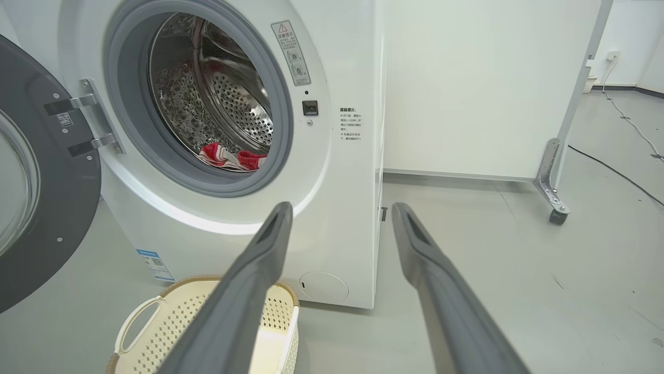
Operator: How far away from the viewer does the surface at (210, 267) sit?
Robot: 56.8 centimetres.
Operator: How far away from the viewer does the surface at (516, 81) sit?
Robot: 74.2 centimetres.
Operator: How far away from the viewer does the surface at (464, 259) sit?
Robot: 69.3 centimetres.
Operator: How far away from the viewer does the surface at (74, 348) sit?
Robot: 52.4 centimetres.
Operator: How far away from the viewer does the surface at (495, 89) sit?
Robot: 76.5 centimetres.
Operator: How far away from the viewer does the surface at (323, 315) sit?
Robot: 56.6 centimetres.
